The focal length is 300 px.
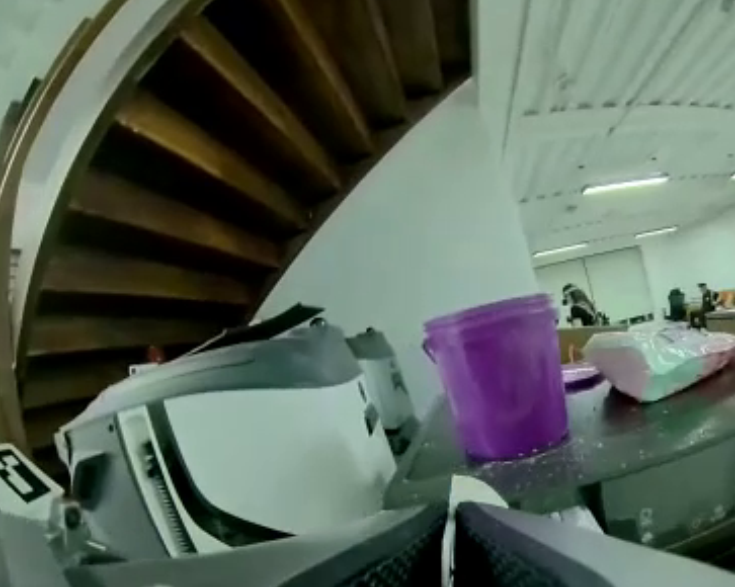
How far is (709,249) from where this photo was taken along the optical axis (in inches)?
98.16

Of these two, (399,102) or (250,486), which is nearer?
(250,486)

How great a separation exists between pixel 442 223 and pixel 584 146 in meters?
2.154

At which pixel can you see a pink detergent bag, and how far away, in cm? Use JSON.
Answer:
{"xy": [677, 355], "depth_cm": 23.5}

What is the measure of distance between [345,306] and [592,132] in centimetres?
254.5

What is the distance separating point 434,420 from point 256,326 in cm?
40.6

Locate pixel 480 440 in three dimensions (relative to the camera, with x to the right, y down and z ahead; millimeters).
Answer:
(117, 158, 287)

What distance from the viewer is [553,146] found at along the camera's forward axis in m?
2.523

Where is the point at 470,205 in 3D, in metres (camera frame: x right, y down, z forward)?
(0.549, -0.508, 1.649)

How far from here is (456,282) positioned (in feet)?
5.299

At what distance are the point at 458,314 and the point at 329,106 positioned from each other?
54.22 inches

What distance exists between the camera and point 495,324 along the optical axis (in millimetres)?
273

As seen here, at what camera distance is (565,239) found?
329.7cm

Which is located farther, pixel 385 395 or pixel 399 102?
pixel 399 102

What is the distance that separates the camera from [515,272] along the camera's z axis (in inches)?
61.12

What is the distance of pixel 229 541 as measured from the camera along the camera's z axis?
39.2cm

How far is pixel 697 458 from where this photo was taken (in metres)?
0.130

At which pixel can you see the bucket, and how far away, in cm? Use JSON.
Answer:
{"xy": [501, 377], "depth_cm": 27.2}

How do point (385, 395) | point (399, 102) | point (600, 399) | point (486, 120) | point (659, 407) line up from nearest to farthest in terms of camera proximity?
point (659, 407) < point (600, 399) < point (385, 395) < point (399, 102) < point (486, 120)
